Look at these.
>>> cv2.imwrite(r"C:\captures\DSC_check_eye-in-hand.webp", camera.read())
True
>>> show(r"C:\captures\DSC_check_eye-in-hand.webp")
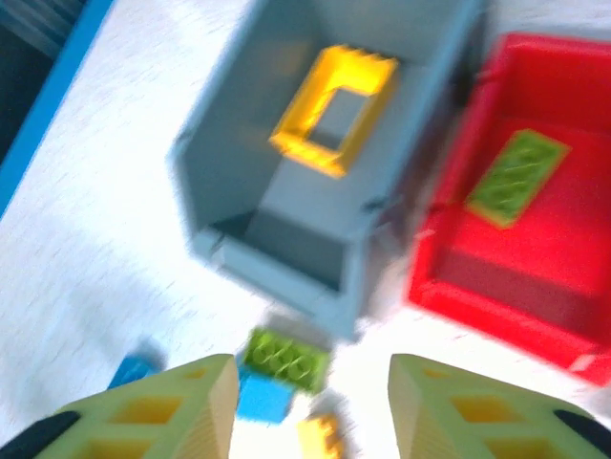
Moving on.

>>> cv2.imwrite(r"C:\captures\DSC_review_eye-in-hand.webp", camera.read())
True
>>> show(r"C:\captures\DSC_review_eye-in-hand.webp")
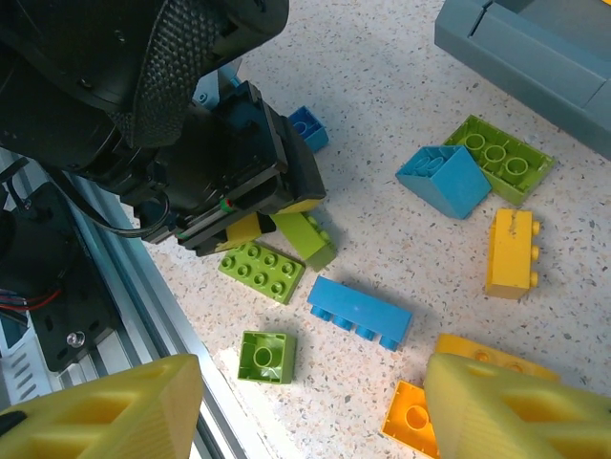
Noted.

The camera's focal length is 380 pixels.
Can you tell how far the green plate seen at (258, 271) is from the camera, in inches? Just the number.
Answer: 11.1
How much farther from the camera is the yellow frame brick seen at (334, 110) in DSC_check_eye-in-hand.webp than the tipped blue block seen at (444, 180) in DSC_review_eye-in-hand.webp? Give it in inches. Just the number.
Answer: 4.2
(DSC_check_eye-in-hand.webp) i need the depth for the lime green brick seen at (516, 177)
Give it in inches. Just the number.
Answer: 10.2
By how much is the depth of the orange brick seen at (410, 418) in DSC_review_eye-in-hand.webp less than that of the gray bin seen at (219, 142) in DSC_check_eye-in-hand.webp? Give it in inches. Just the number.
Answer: 2.5
